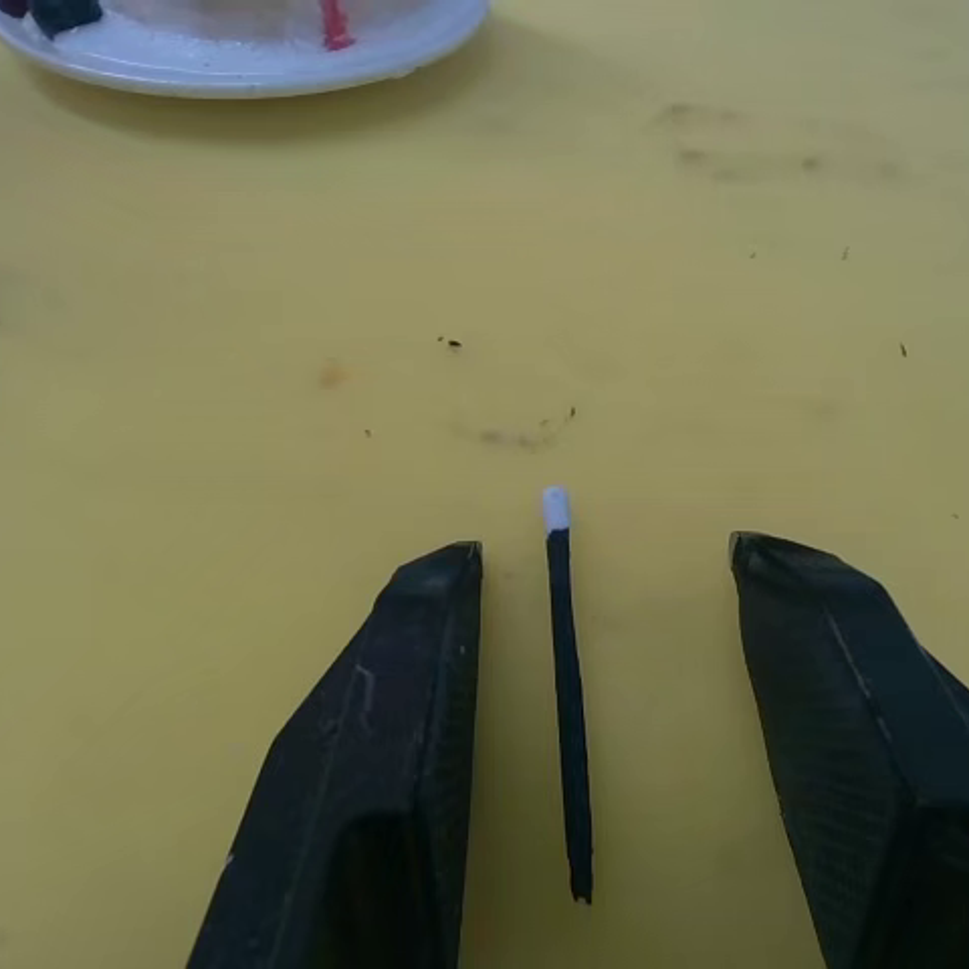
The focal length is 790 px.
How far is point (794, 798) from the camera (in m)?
0.079
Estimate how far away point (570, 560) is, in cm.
10.7
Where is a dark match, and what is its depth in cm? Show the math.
Position in the image: (568, 687)
Edge pixels: (555, 487), (584, 904)
Size in pixels = √((584 - 555)² + (904 - 487)²) = 418 px
Actual size ≈ 5.4 cm
Depth = focal length · actual size / size in pixels = 790 · 5.4 / 418 = 10.2 cm
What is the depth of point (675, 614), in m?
0.103
